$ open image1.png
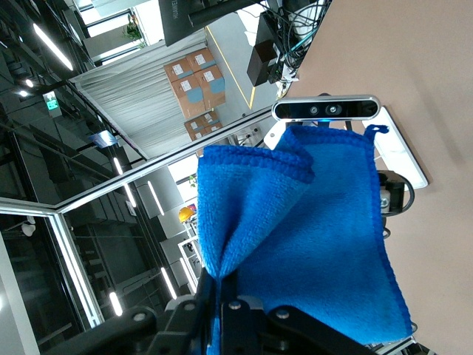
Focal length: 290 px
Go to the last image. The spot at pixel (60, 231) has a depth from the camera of 121cm.
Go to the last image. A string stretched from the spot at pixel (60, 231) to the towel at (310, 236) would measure 133cm.
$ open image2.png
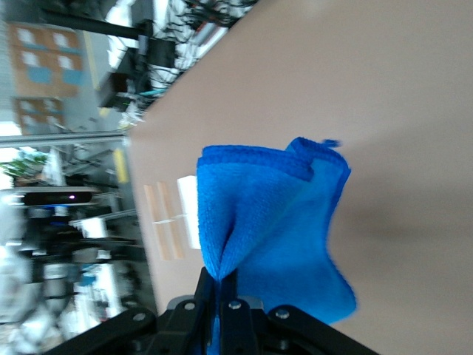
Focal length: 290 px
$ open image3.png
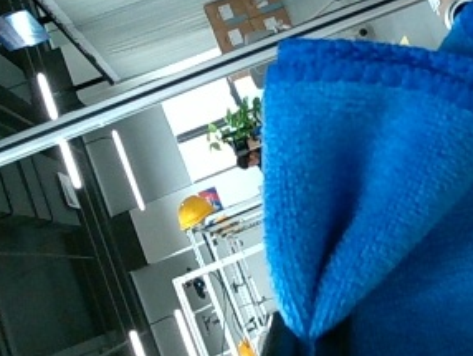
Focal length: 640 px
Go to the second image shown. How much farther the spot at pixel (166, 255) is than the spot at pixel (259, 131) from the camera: 53cm.
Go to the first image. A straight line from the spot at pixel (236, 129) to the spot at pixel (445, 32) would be 87cm long.
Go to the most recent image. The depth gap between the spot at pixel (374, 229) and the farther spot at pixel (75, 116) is 117cm.
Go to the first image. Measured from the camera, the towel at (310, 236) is 16cm away.
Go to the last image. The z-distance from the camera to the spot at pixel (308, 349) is 15cm.
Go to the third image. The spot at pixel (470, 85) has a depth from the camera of 14cm.
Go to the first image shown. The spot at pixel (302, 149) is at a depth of 16cm.
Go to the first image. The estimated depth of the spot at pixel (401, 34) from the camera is 61cm.
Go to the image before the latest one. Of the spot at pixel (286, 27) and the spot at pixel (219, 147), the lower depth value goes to the spot at pixel (219, 147).
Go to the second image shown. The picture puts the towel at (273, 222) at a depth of 15cm.
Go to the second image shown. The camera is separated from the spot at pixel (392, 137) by 43cm.
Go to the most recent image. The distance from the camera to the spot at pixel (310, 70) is 15cm.
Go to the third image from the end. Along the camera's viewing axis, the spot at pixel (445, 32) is 53cm out.
